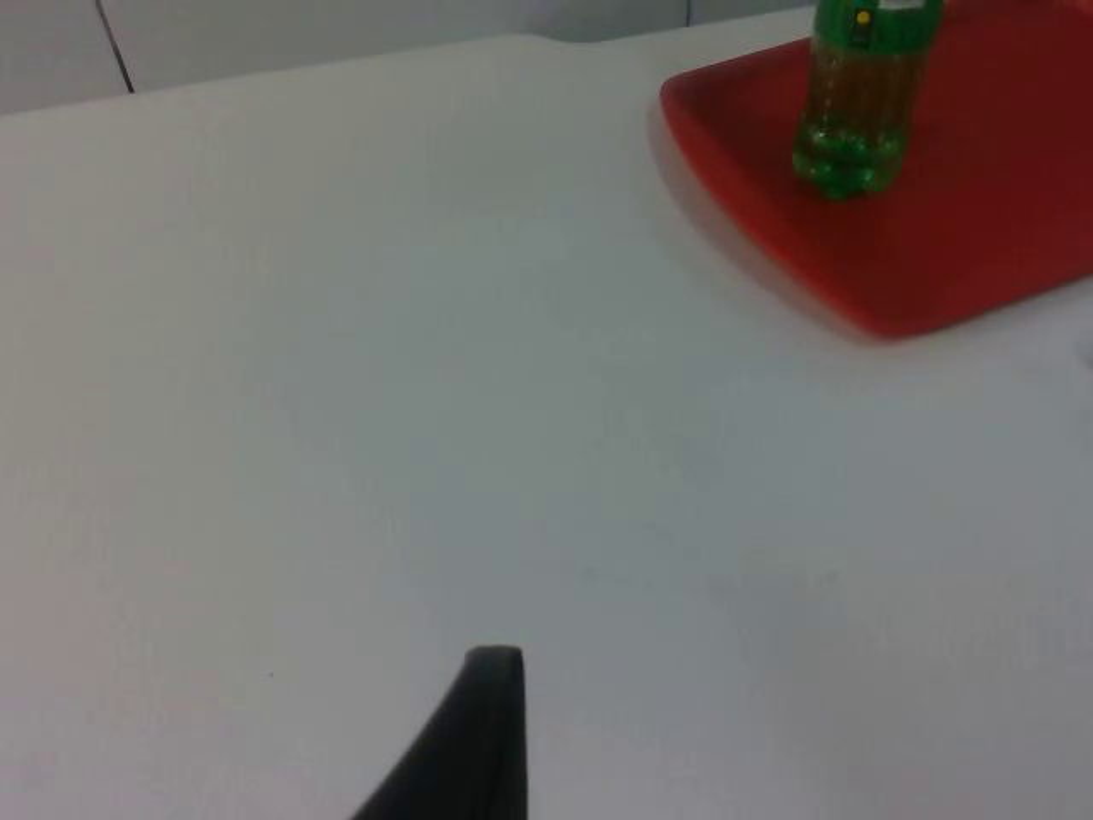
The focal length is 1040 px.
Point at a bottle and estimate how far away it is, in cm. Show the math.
Pixel: (871, 43)
Opposite edges: (809, 86), (912, 103)
Size in the image = sqrt((912 - 809)^2 + (103 - 86)^2) = 104 px
Real size: about 5.5 cm
Distance = focal length * real size / size in the image = 1040 * 5.5 / 104 = 55.0 cm
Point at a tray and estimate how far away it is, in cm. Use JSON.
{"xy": [981, 226], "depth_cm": 60.1}
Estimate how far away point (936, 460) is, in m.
0.495
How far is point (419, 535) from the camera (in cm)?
47.0
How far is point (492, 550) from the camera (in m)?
0.464
